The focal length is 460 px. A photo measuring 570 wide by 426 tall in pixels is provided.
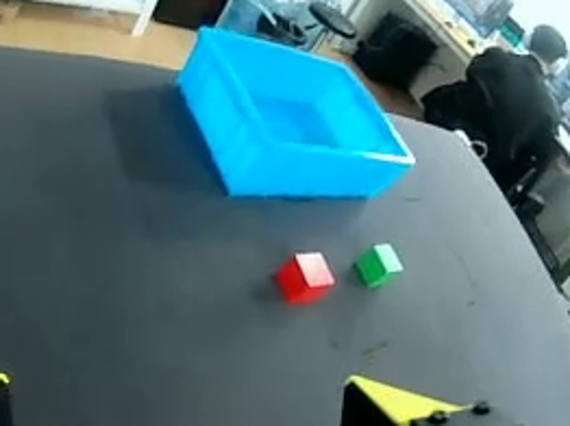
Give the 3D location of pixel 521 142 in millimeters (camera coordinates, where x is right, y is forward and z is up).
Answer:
(1087, 1866, 309)

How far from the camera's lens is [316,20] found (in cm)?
241.8

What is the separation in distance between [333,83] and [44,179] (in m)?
0.395

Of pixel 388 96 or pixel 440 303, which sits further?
pixel 388 96

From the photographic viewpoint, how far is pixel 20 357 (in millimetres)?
220

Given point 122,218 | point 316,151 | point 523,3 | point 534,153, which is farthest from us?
point 523,3

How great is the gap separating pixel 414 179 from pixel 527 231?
1321 millimetres

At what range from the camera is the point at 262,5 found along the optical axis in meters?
2.129

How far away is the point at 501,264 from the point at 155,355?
23.67 inches

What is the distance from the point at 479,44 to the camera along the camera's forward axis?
108.68 inches

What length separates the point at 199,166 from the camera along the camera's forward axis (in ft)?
1.335

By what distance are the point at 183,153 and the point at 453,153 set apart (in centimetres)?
62.2

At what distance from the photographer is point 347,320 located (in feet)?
1.288

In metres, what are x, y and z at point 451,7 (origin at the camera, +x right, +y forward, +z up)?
(1.204, 2.771, 1.362)

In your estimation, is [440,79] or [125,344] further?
[440,79]

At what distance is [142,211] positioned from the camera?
33.8 cm

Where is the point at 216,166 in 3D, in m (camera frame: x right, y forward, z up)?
(-0.063, 0.418, 0.043)

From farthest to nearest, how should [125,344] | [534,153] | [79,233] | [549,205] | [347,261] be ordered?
[534,153] > [549,205] > [347,261] > [79,233] > [125,344]

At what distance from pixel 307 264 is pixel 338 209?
136mm

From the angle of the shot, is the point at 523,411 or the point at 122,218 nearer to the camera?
the point at 122,218

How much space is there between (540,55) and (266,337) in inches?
80.57

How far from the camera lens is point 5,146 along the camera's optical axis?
298 millimetres

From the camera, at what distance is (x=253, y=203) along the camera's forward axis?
417 millimetres
